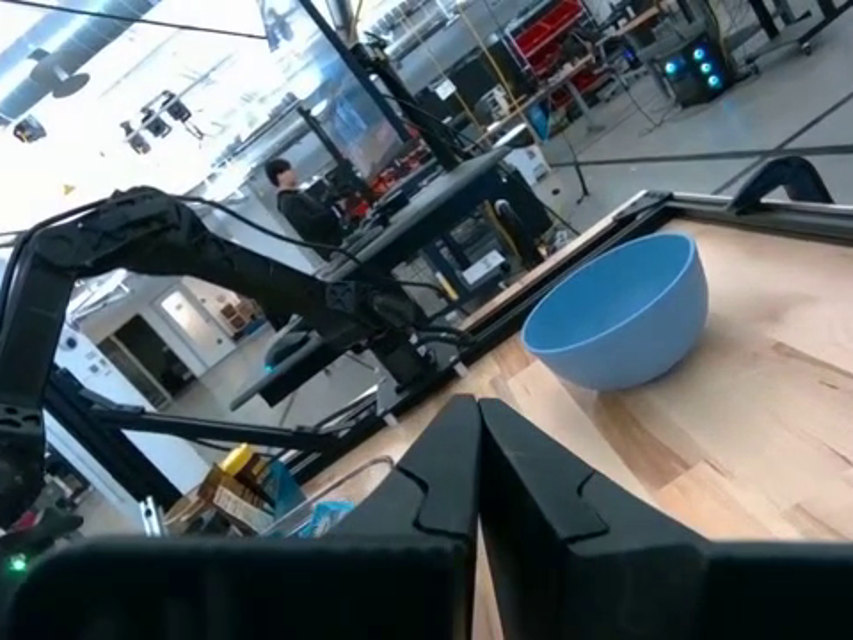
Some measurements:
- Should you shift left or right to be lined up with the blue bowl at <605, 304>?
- Right.
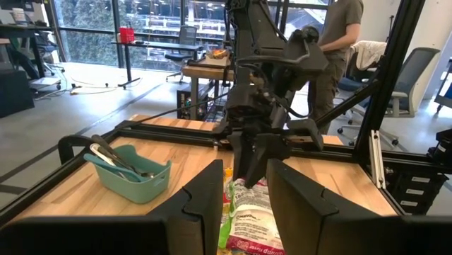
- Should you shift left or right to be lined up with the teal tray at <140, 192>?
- Left.
